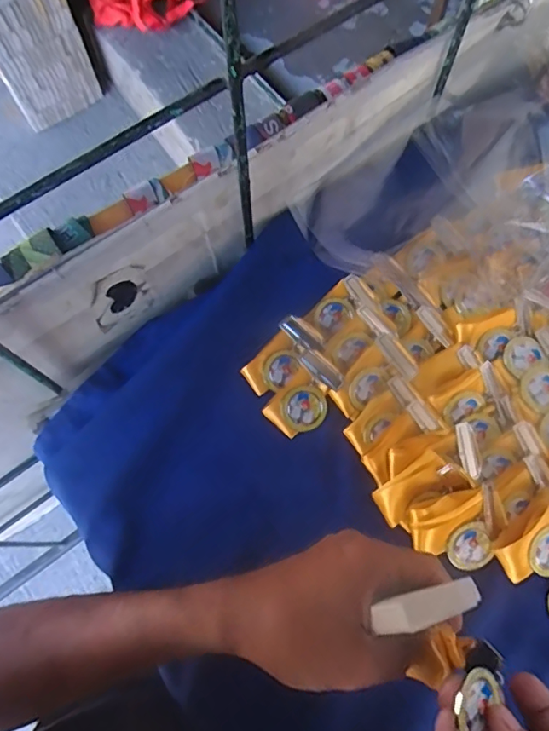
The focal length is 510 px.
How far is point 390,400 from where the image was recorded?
1.353 feet

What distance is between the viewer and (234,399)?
16.68 inches

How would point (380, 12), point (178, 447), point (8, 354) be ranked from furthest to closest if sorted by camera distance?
point (380, 12) → point (178, 447) → point (8, 354)

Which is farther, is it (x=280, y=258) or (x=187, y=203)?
(x=280, y=258)

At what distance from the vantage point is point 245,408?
1.386 feet

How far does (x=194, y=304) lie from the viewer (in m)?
0.44

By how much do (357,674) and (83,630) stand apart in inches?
6.34

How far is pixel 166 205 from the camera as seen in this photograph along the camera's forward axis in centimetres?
36.8

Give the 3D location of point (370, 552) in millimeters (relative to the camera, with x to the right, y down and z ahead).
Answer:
(55, 107, 289)

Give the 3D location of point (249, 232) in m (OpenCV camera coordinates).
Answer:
(-0.022, -0.116, 0.443)

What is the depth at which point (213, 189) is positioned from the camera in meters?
0.38

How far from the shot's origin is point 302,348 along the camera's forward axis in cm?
42.9

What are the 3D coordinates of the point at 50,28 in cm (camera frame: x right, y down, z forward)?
(-52.0, -78.4, 118.0)

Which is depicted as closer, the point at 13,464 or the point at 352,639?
the point at 352,639

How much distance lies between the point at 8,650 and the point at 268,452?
8.38 inches

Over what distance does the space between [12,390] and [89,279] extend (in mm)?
128

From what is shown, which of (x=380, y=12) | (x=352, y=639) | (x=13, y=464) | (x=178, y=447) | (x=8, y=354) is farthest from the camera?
(x=380, y=12)

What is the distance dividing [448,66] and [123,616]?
1.558 feet

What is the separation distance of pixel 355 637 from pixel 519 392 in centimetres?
24.7

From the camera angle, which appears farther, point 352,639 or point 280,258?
point 280,258

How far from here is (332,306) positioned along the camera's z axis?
1.444 feet

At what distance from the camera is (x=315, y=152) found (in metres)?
0.43

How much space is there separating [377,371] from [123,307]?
22.0 centimetres
